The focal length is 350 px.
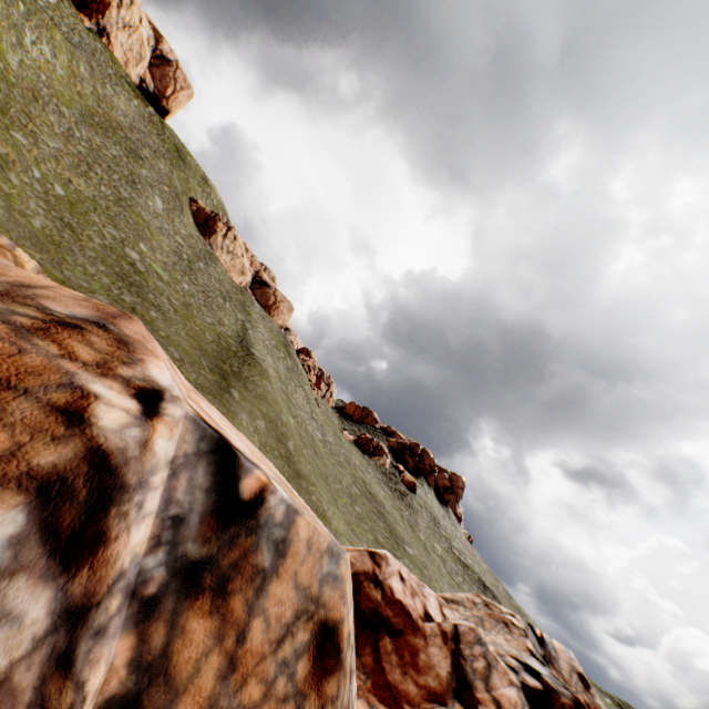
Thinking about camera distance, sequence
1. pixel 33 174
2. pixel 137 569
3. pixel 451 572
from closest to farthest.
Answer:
pixel 137 569 → pixel 33 174 → pixel 451 572

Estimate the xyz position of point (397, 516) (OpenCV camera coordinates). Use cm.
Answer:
(475, 1807, 3947)

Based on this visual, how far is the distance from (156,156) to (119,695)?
66.6 metres

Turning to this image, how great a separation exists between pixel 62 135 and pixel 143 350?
125 feet

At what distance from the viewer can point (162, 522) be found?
2982mm

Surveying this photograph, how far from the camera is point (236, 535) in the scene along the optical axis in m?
3.52

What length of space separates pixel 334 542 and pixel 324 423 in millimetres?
44918

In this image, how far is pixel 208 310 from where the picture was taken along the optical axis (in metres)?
34.4

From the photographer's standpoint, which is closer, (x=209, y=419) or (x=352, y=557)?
(x=209, y=419)

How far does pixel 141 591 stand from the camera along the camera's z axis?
9.06 feet

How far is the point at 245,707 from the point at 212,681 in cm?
45

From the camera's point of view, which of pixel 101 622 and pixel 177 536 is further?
pixel 177 536

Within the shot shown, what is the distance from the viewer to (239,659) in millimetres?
3236

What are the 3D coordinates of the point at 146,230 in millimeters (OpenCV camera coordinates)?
(-19830, -11792, 33844)

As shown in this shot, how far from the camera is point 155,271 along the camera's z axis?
29.5 metres

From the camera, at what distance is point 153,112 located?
60.8 meters

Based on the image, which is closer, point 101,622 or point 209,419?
point 101,622

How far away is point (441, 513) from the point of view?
60.4 metres

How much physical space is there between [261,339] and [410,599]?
36.0 meters

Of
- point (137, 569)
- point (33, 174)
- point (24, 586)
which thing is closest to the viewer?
point (24, 586)

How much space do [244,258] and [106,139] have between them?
88.1 ft

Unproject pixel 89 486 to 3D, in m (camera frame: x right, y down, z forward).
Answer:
(-1.71, 0.85, 2.28)

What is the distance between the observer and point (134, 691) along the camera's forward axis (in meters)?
2.57
